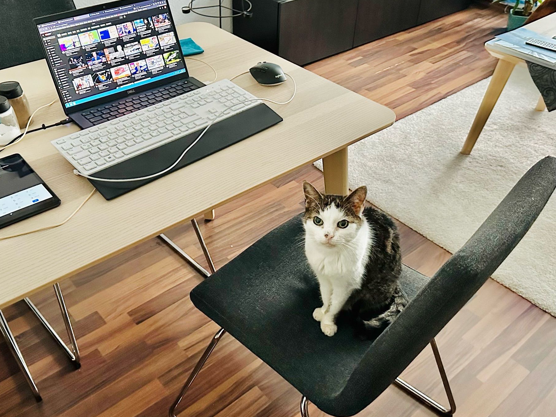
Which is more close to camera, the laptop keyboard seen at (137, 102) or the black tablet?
From the camera's viewpoint, the closer of the laptop keyboard seen at (137, 102) and the black tablet is the black tablet.

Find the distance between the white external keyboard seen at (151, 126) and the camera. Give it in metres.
Along the camera's viewing axis, the white external keyboard seen at (151, 126) is 1.64 metres out.

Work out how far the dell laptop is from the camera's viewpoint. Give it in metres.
From the lens, the dell laptop is about 1.72 metres away.

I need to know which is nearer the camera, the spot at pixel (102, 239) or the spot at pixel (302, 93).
In the comparison between the spot at pixel (102, 239) and the spot at pixel (302, 93), the closer to the camera is the spot at pixel (102, 239).

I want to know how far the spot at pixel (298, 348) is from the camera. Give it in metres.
The distance between the lens and the spot at pixel (298, 348) is 1.56 metres.

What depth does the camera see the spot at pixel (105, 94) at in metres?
The camera is separated from the spot at pixel (105, 94) by 1.73 metres.

